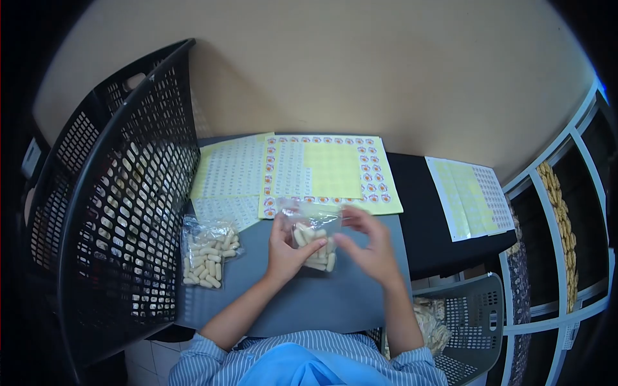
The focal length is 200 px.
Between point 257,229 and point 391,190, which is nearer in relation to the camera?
point 257,229

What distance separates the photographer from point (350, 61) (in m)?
0.458

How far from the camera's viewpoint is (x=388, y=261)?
25.7cm

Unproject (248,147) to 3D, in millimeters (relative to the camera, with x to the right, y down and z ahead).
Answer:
(-191, -150, 491)

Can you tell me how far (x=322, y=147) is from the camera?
509 mm

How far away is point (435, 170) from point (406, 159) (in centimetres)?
12.0

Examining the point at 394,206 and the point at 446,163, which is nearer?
the point at 394,206

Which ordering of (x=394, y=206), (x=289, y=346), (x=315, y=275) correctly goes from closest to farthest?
(x=289, y=346) < (x=315, y=275) < (x=394, y=206)

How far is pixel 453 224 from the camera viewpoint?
20.94 inches

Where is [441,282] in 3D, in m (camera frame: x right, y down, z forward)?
(1.059, 0.691, 1.395)

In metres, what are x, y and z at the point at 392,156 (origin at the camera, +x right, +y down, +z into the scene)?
(0.259, -0.165, 0.659)

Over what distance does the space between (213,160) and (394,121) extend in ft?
1.794

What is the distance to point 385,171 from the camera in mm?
494

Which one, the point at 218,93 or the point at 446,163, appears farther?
the point at 446,163

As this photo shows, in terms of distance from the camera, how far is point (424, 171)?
2.054 ft

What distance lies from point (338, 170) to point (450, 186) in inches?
17.27

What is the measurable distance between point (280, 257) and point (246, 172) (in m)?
0.259

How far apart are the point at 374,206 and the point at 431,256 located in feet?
1.146

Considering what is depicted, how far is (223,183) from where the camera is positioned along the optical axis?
43.8 cm

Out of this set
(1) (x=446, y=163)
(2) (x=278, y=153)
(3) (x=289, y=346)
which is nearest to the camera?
(3) (x=289, y=346)

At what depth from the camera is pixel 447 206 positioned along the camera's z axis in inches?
22.02

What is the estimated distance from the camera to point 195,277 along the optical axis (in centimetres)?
30.7

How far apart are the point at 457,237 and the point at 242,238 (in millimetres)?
612
